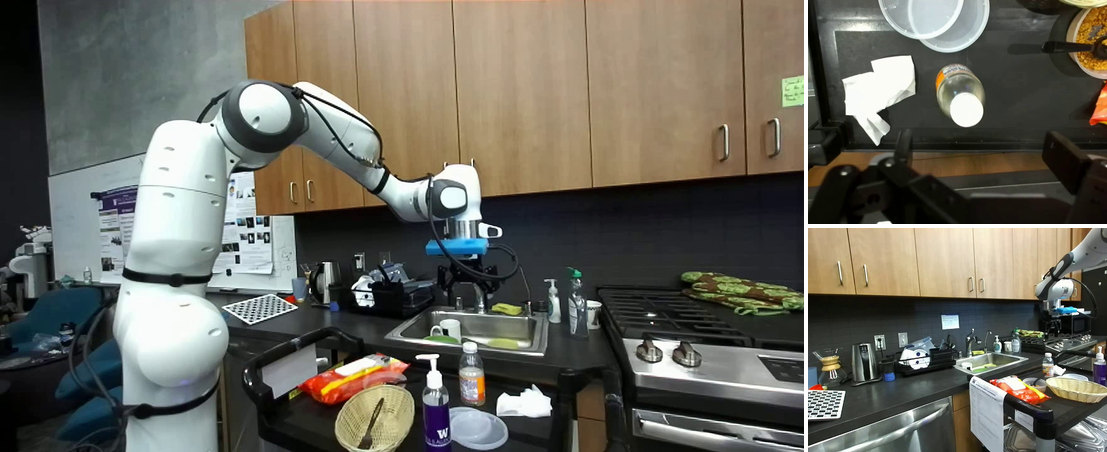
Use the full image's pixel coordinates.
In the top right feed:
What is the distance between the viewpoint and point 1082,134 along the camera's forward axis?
1.464ft

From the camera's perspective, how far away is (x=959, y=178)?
435mm

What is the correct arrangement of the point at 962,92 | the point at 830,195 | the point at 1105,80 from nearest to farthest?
the point at 830,195 → the point at 962,92 → the point at 1105,80

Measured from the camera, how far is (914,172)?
0.347 feet

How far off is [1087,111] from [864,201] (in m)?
0.419

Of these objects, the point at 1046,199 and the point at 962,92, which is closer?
the point at 1046,199

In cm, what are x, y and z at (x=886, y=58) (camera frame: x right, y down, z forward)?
(-10.6, -8.0, 35.2)

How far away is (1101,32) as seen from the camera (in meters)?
0.382

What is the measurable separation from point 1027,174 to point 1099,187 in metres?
0.364

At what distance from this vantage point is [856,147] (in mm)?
406

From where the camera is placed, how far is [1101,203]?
8.9 centimetres

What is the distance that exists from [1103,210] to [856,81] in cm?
36.8

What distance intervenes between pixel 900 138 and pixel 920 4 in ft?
0.875

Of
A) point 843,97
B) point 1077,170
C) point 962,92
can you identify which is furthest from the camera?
point 843,97

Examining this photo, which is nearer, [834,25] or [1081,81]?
[834,25]

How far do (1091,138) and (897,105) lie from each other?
13.64 inches

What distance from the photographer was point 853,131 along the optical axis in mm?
409

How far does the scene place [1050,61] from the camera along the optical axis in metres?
0.395

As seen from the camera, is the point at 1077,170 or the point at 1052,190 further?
the point at 1052,190

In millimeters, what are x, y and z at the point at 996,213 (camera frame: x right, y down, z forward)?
(13, 34, 82)

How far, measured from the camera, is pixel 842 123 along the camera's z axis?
397mm

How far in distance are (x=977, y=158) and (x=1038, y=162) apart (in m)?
0.114

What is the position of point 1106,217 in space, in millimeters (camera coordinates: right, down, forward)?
(46, 33, 80)
